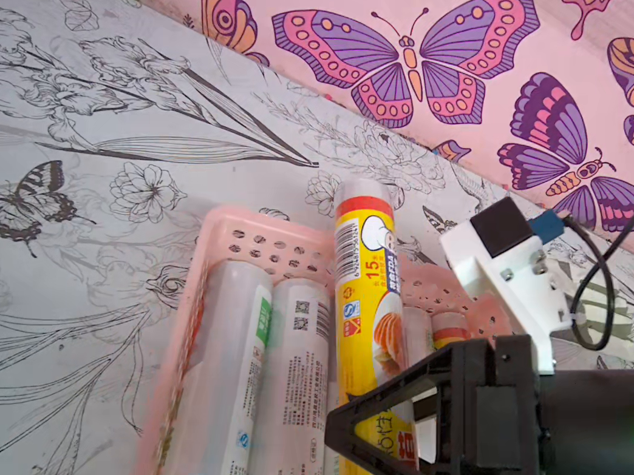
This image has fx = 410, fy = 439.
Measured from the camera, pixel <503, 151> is 0.608 m away.
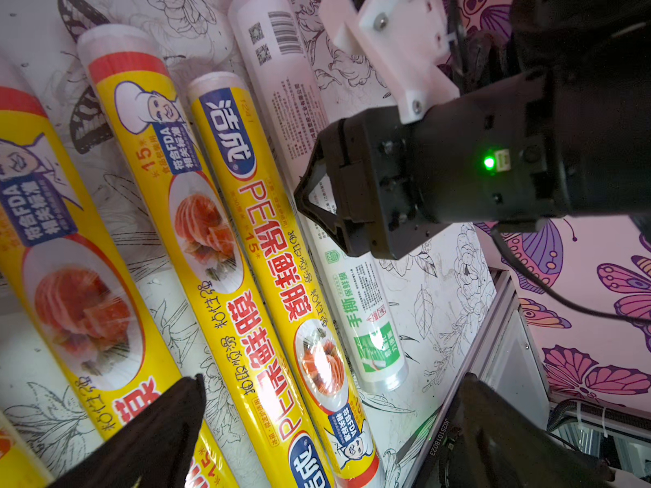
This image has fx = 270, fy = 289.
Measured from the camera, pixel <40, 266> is 0.118 m away.
